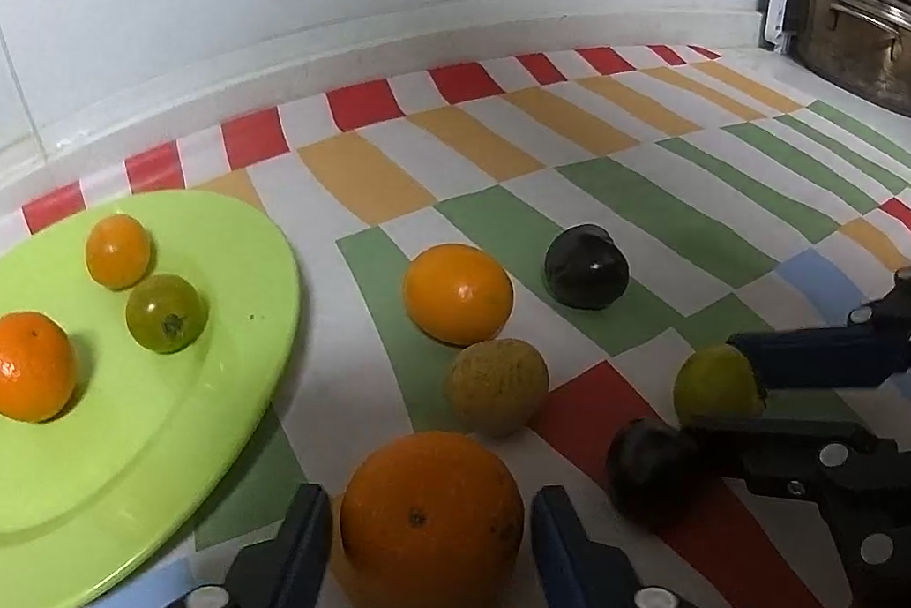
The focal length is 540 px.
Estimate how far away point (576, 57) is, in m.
0.369
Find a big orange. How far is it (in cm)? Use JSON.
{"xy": [459, 293], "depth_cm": 16.3}
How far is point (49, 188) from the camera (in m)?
0.258
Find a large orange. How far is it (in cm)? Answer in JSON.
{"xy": [27, 372], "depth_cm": 14.2}
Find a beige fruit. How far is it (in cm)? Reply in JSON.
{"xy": [497, 380], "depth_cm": 14.3}
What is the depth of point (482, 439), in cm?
15.2
